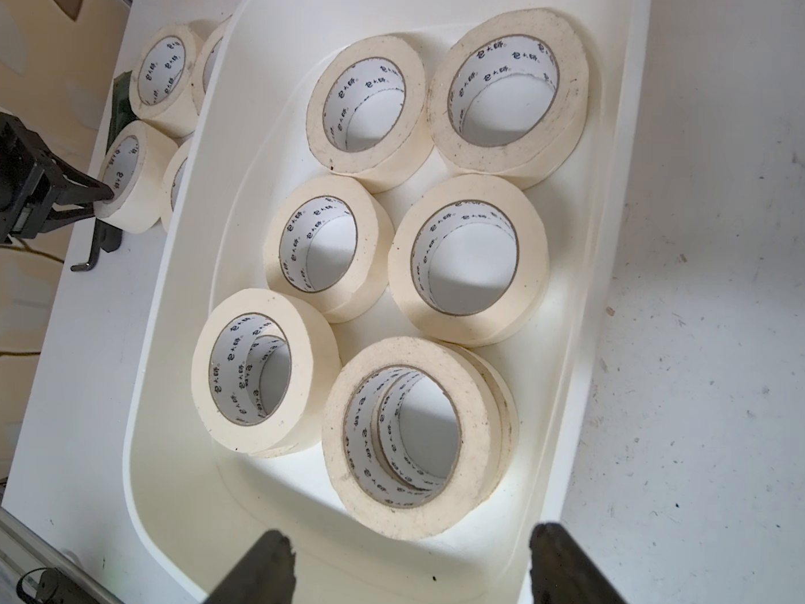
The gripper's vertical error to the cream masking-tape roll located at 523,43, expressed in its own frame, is 14.0 cm up.
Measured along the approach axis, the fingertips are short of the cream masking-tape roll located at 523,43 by 28.0 cm.
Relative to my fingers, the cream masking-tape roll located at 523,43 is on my right.
